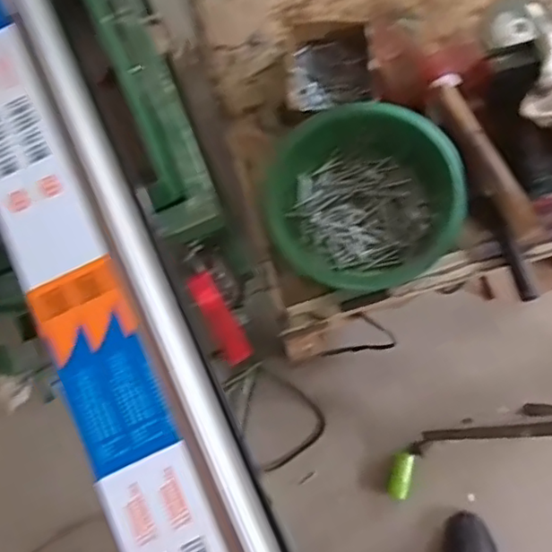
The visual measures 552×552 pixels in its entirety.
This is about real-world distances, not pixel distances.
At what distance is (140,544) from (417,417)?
3.122 feet

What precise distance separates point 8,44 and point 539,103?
566 mm

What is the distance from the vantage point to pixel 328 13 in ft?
2.66

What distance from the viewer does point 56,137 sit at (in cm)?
47.8

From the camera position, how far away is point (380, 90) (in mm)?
733

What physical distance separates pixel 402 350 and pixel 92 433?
0.93 metres

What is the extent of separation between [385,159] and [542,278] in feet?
1.52

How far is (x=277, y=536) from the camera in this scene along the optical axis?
1.524ft

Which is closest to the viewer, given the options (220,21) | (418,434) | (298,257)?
(298,257)

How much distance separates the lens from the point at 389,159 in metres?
0.74

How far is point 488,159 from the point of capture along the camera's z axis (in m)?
0.67

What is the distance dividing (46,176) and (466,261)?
583 millimetres

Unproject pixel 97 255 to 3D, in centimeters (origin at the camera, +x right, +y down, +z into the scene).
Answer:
(-13.7, -1.5, 45.3)

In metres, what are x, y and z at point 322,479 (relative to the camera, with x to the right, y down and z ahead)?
(0.097, 0.430, 1.245)

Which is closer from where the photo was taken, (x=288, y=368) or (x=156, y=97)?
(x=156, y=97)

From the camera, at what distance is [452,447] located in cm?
125.1

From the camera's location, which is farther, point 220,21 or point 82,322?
point 220,21

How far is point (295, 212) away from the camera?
74.1 centimetres

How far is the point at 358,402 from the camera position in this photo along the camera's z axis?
1.28m

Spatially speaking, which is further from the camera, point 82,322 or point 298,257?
point 298,257

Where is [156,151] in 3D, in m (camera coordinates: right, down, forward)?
(-0.132, -0.137, 0.653)

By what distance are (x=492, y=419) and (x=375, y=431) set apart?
0.24 meters

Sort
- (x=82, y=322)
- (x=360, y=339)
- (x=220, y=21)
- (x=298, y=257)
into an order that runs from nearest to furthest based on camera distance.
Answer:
(x=82, y=322), (x=298, y=257), (x=220, y=21), (x=360, y=339)
